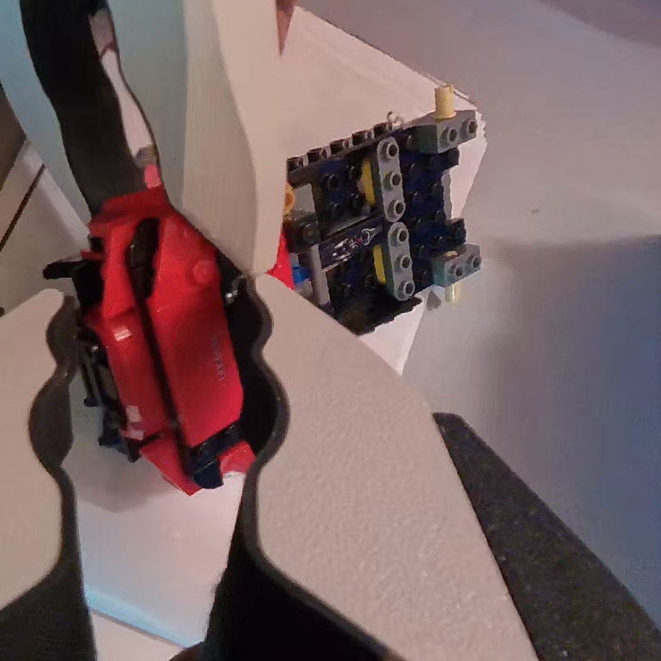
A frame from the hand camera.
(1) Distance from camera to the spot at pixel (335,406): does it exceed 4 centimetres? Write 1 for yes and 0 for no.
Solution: 1
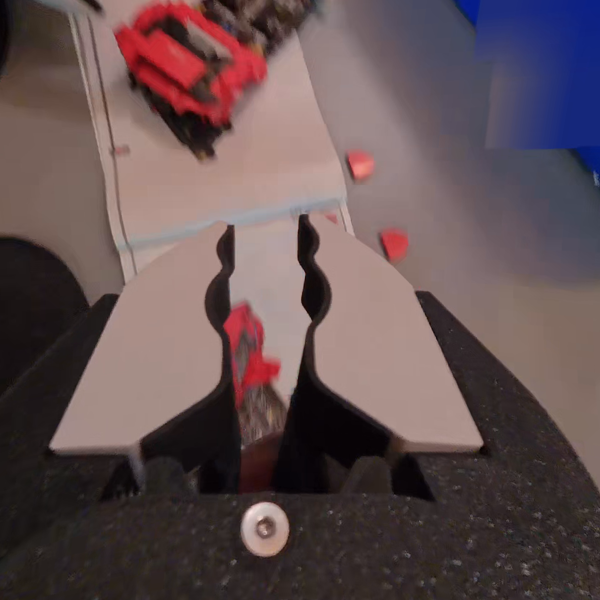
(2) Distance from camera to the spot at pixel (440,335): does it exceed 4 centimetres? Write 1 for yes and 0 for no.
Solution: 1
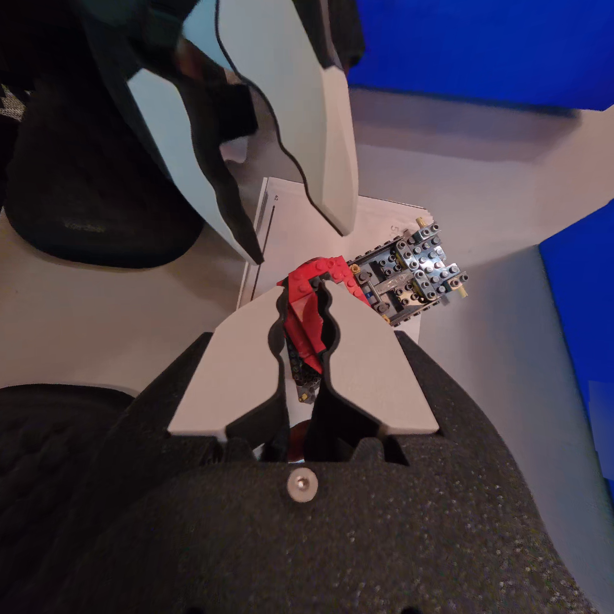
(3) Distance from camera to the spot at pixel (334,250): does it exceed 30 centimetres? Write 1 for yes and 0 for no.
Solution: 0
